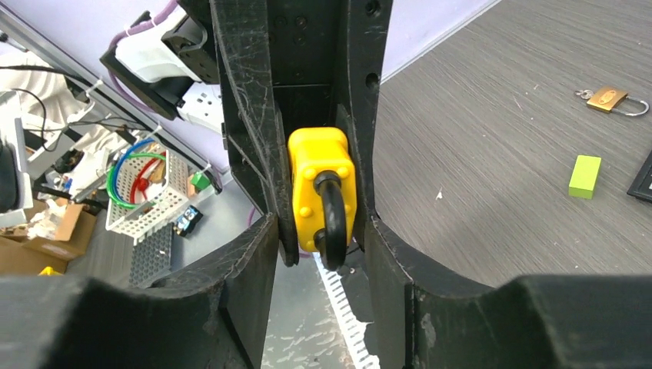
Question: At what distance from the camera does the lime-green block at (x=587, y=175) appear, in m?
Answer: Maybe 0.415 meters.

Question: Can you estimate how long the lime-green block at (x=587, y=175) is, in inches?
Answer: 2.2 inches or so.

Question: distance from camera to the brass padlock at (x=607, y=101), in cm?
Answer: 46.4 centimeters, roughly.

